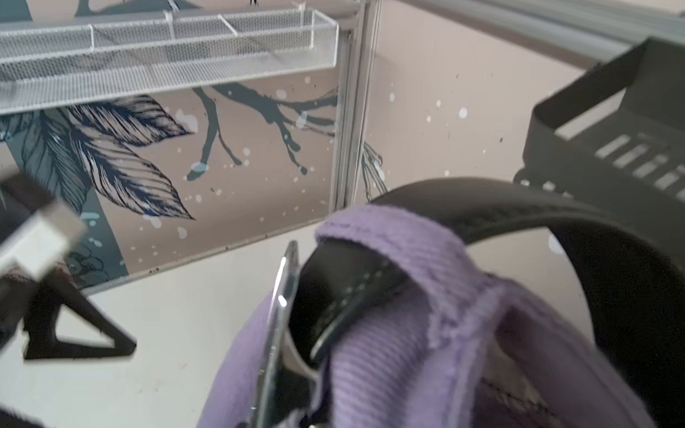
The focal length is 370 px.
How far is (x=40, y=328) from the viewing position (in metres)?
0.24

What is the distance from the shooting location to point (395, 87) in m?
0.63

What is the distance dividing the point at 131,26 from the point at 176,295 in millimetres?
375

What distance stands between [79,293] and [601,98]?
1.352 ft

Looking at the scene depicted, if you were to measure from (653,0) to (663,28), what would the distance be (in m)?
0.06

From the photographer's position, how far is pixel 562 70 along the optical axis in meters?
0.42

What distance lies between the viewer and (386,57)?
0.63 metres

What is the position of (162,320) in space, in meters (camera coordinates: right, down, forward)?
(-0.285, 0.156, 0.545)

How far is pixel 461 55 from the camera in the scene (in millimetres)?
512

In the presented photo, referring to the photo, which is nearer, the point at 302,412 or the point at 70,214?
the point at 302,412

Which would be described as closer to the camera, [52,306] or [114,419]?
[52,306]

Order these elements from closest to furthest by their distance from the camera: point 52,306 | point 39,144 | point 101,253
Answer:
point 52,306 → point 39,144 → point 101,253

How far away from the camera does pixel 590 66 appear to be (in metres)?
0.40

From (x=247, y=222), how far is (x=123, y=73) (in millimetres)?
368

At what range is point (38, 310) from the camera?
240 mm

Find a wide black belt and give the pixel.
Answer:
(600,257)

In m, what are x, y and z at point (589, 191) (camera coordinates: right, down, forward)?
(0.150, -0.012, 0.250)

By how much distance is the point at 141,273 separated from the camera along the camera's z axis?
0.67 m
